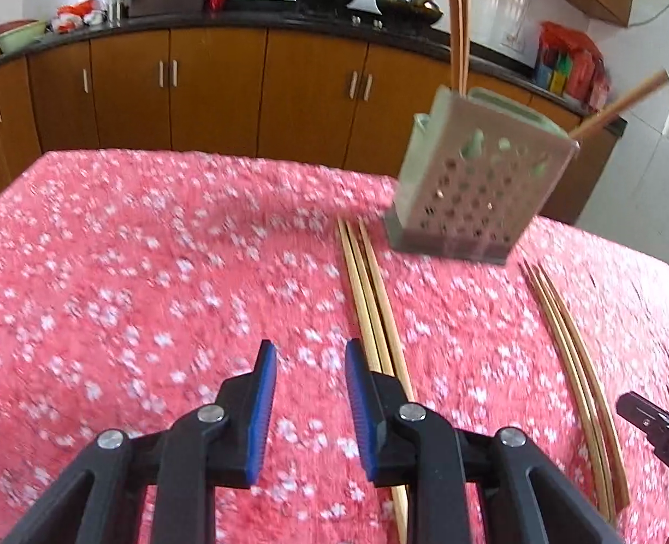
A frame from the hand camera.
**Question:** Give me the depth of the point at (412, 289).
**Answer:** Approximately 25.5 cm

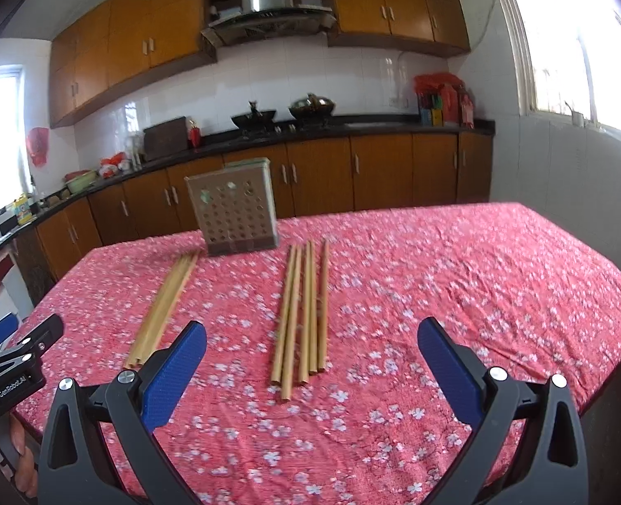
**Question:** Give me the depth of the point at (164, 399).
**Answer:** Approximately 6.6 cm

